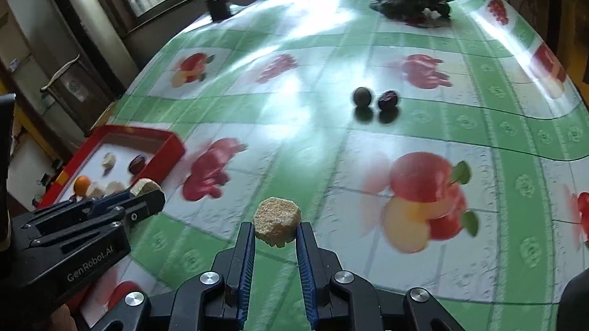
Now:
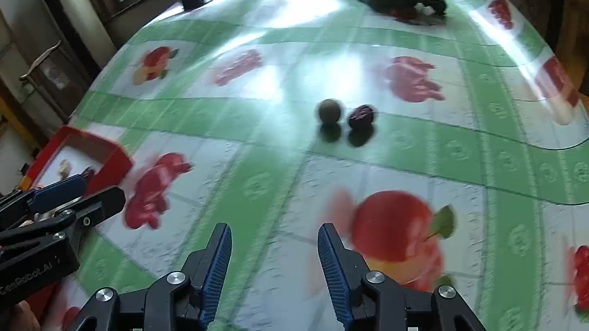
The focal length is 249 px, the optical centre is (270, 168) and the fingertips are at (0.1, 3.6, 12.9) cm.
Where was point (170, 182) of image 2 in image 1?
[227, 160]
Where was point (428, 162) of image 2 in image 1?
[444, 131]
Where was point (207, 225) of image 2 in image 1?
[267, 189]
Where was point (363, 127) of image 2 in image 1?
[390, 107]
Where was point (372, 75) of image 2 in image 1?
[391, 70]
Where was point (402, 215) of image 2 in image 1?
[428, 169]
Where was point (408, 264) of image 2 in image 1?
[439, 203]
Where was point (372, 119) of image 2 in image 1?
[396, 102]
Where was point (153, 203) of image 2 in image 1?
[213, 178]
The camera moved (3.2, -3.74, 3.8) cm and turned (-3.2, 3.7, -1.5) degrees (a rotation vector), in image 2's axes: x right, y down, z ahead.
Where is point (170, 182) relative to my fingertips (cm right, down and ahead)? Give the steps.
Match in image 1: (227, 160)
Lens distortion: too large to triangulate
Depth by eye ≈ 21.9 cm
Right of the camera ≈ -9.4 cm
Down from the camera ≈ 1.3 cm
From the fingertips = (right, down, depth) − fingertips = (-9.4, 1.3, 21.9) − (0.1, 3.6, 12.9) = (-9.5, -2.3, 9.0) cm
Between the fingers? no
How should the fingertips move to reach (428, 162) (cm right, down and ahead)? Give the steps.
Match in image 1: (444, 131)
Lens distortion: too large to triangulate
Depth by eye ≈ 16.2 cm
Right of the camera ≈ 12.0 cm
Down from the camera ≈ -0.5 cm
From the fingertips = (right, down, depth) − fingertips = (12.0, -0.5, 16.2) − (0.1, 3.6, 12.9) = (11.9, -4.1, 3.3) cm
Between the fingers? no
